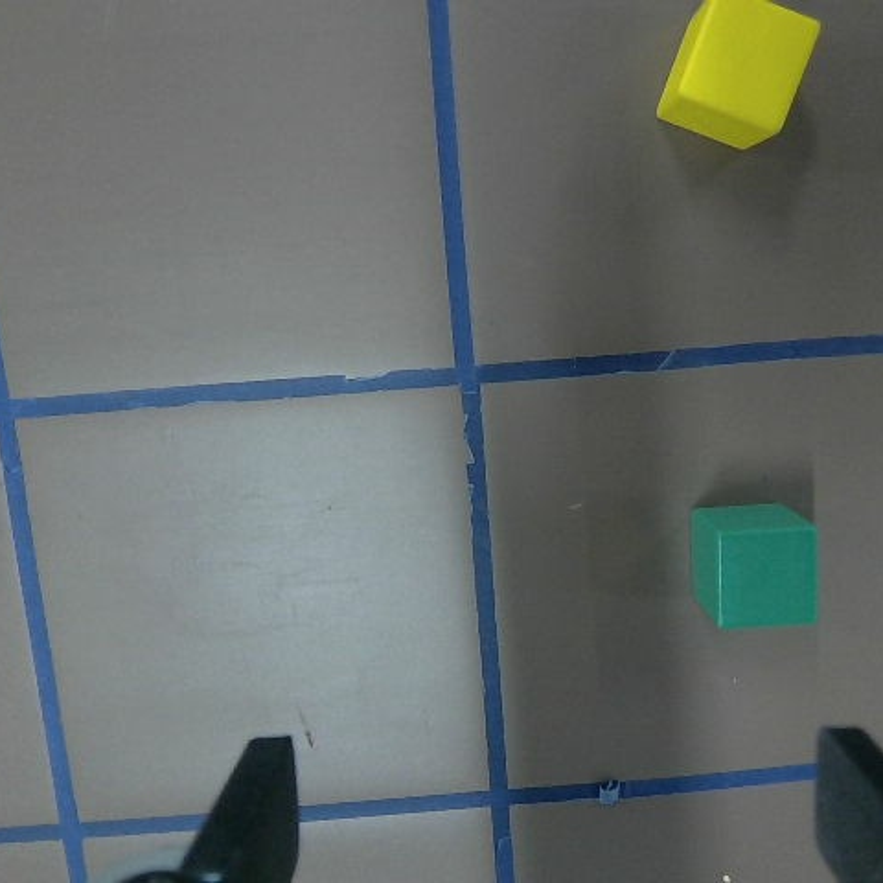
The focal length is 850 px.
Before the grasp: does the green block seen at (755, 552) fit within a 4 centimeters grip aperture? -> No
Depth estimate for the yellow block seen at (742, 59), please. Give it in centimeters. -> 37.2 centimeters.
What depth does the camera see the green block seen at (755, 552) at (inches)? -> Depth: 16.2 inches.
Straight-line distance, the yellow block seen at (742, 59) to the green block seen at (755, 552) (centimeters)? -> Approximately 22.4 centimeters.
